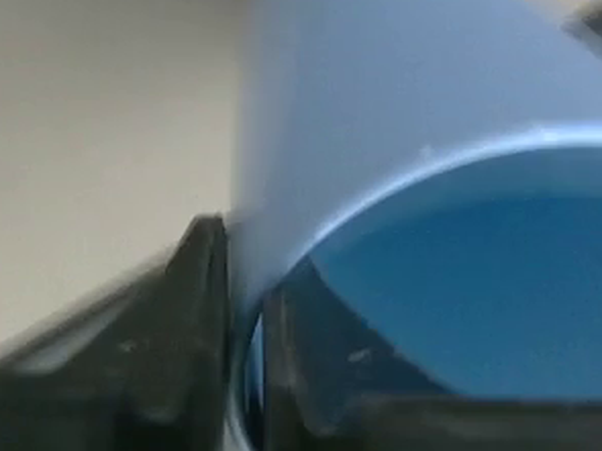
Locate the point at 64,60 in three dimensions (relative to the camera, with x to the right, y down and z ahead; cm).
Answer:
(-6.3, -4.4, 20.5)

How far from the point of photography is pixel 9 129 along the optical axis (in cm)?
20.8

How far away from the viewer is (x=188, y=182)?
0.25m

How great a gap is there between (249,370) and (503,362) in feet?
0.23

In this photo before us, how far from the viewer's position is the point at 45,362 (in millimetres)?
262

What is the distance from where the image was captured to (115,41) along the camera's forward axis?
8.28 inches

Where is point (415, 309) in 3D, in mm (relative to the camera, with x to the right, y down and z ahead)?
(24, 17, 172)

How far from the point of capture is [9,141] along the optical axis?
21.0cm

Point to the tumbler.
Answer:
(498, 152)

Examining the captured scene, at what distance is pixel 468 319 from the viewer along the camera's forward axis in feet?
0.56

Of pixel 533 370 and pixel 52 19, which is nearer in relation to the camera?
pixel 533 370

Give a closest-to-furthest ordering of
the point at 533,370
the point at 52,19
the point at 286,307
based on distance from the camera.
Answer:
the point at 286,307
the point at 533,370
the point at 52,19

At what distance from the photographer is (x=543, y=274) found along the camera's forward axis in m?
0.17

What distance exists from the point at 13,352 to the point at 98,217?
53 millimetres

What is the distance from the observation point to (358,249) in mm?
183

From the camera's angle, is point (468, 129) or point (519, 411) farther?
point (468, 129)

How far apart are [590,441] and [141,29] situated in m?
0.20

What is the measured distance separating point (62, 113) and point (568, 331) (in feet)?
0.45
